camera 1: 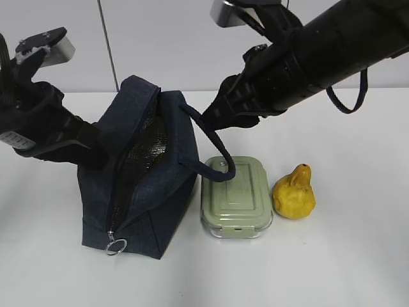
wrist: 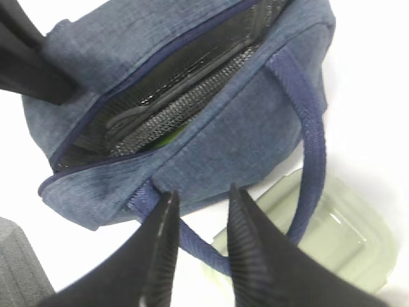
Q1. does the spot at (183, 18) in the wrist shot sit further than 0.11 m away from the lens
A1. yes

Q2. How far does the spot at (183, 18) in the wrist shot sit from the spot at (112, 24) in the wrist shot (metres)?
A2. approx. 0.043 m

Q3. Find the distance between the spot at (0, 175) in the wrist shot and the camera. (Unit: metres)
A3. approx. 0.408 m

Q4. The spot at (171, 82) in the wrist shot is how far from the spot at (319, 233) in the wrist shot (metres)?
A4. approx. 0.214 m

